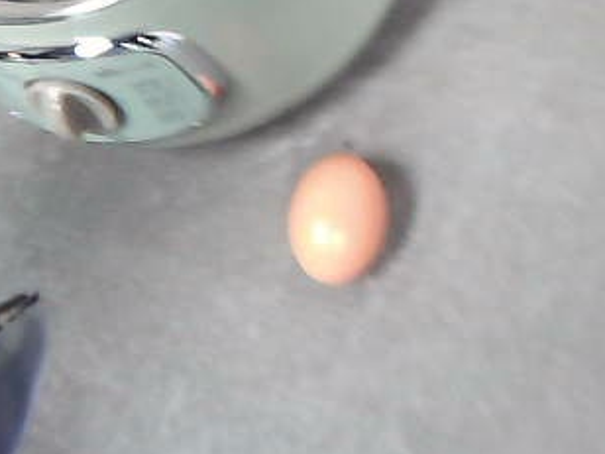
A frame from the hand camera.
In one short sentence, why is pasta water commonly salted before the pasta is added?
Salting the water seasons the pasta as it cooks.

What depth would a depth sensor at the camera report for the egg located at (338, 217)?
37.9 cm

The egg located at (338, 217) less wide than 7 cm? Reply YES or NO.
YES

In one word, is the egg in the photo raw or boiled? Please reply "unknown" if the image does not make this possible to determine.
Unknown

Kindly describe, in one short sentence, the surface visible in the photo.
The surface is grey, with a slightly mottled appearance.

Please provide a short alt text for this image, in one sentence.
A brown egg lies on a grey surface near a pale green appliance with a knob.

